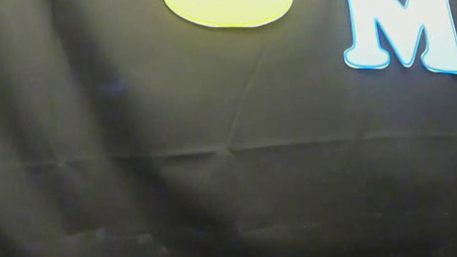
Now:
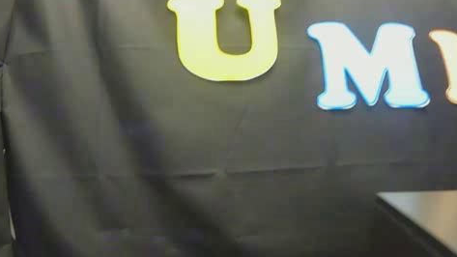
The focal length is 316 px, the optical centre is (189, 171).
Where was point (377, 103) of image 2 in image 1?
[413, 65]
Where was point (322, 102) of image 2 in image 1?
[350, 59]
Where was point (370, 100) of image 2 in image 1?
[405, 61]
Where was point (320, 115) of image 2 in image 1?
[347, 76]
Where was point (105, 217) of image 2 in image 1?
[73, 216]
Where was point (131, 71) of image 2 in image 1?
[96, 18]
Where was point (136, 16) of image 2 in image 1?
out of view
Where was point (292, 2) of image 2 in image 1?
out of view
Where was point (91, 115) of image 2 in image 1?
[42, 81]
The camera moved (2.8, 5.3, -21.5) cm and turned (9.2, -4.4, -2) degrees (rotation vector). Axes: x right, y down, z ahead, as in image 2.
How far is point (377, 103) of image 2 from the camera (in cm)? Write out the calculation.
Match in image 1: (413, 65)
Lens distortion: too large to triangulate
Estimated depth ≈ 76.5 cm
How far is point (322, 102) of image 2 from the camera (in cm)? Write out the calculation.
Match in image 1: (350, 59)
Lens distortion: too large to triangulate
Estimated depth ≈ 79.7 cm
